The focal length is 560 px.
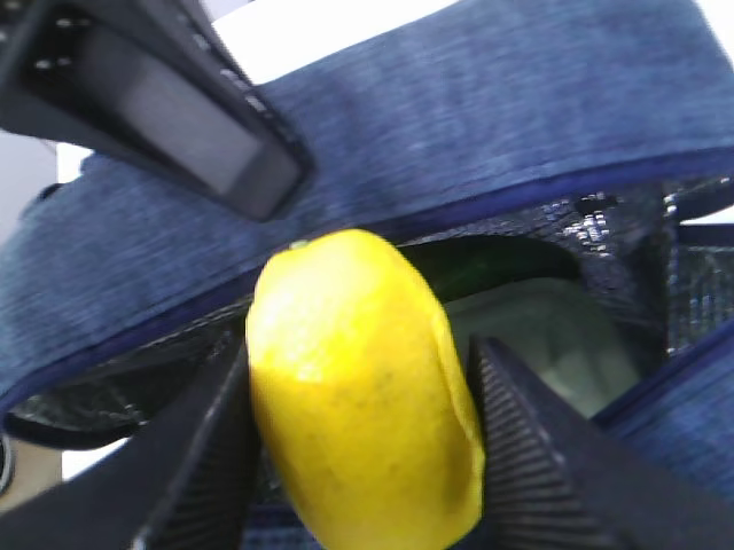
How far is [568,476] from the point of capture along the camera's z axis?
7.0 cm

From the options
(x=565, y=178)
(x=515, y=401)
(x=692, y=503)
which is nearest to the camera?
(x=692, y=503)

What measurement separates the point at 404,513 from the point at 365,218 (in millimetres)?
73

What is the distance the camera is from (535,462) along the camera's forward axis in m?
0.080

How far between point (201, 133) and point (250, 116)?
0.014 m

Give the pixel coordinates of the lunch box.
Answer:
[544, 344]

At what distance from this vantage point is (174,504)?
0.066 m

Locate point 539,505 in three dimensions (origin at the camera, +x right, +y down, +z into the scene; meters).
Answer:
(0.023, 0.035, 0.078)

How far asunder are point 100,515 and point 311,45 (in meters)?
0.499

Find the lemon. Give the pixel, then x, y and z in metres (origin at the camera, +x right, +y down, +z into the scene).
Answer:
[356,447], at (-0.002, 0.033, 0.097)

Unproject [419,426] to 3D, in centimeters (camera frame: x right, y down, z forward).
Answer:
(0.9, 3.0, 9.9)

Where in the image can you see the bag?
(460, 125)

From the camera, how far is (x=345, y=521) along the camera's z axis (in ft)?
0.331

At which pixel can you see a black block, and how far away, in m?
(172, 104), 0.139 m

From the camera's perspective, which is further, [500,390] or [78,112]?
[78,112]

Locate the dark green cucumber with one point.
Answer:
[492, 266]

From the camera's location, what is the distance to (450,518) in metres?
0.105

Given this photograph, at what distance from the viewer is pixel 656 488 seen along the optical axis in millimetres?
67

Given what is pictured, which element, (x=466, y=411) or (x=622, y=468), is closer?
(x=622, y=468)

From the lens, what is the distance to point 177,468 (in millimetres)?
72

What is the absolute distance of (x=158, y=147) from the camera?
0.144 metres

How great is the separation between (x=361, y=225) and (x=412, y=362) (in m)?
0.055
